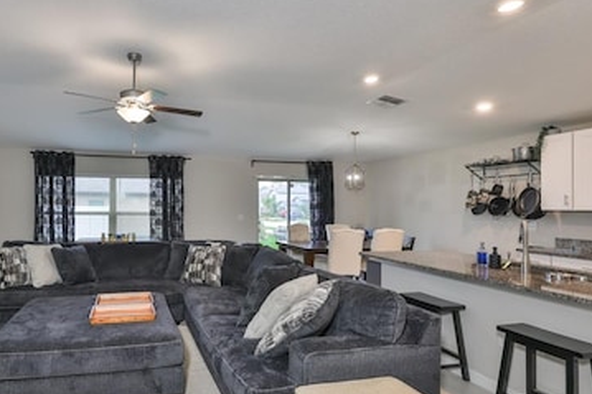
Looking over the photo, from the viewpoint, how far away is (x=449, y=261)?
3688 millimetres

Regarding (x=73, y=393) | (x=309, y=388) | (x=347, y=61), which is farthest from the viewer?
(x=347, y=61)

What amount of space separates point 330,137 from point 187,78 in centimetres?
347

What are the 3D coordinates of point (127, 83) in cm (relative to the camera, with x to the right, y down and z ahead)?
(-175, -118, 377)

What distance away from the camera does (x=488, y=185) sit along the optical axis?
687 cm

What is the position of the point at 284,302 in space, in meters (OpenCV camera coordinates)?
(-0.11, 0.69, 2.68)

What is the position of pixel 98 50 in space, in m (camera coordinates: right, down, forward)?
(-1.62, -1.21, 2.93)

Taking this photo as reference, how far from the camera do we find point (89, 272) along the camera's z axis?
167 inches

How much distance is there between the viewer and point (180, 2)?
7.66ft

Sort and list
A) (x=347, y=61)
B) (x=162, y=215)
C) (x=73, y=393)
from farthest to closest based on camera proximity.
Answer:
1. (x=162, y=215)
2. (x=347, y=61)
3. (x=73, y=393)

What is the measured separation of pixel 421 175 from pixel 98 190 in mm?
6035

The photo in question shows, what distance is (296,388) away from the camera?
6.87 ft

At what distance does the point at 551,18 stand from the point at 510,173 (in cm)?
390

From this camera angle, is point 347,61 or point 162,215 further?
point 162,215

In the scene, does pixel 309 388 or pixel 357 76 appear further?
pixel 357 76

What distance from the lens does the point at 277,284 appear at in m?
3.09

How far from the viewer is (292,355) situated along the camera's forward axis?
2221 mm

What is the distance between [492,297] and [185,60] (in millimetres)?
2983

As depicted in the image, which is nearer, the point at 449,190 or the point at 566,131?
the point at 566,131

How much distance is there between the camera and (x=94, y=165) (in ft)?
22.1

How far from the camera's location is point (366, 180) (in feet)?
30.6

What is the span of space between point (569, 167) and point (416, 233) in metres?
3.08

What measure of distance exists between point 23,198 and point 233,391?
238 inches
